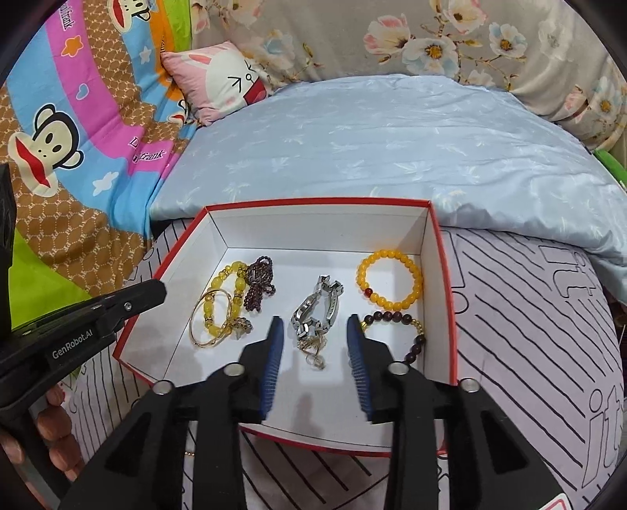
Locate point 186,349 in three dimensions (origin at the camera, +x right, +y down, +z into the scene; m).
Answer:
(-0.123, 0.082, 0.200)

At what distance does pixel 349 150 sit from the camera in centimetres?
33.1

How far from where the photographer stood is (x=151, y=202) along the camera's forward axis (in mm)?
348

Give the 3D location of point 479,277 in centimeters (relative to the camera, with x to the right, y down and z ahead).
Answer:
(15.8, 1.3, 19.5)

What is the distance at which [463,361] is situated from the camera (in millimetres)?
152

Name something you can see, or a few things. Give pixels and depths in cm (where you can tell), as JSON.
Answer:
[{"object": "yellow bead bracelet", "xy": [225, 292]}, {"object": "silver watch", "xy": [318, 308], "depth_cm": 20.4}, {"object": "thin gold bangle", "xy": [191, 319]}, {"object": "red box", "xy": [439, 251], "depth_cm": 15.3}]

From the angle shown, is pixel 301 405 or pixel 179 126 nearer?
pixel 301 405

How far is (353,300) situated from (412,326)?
0.184ft

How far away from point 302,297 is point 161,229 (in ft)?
1.028

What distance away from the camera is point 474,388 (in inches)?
2.42

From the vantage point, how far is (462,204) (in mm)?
220

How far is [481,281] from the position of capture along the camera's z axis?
0.192m

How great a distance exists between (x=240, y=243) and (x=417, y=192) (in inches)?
8.22

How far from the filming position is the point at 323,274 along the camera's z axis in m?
0.234

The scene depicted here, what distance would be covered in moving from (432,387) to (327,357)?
0.122 meters

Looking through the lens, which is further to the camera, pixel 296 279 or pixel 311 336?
pixel 296 279

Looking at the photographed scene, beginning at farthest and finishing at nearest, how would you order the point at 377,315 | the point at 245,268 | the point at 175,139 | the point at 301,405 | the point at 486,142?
the point at 175,139 → the point at 486,142 → the point at 245,268 → the point at 377,315 → the point at 301,405

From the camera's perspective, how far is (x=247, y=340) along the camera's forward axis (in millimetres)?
199
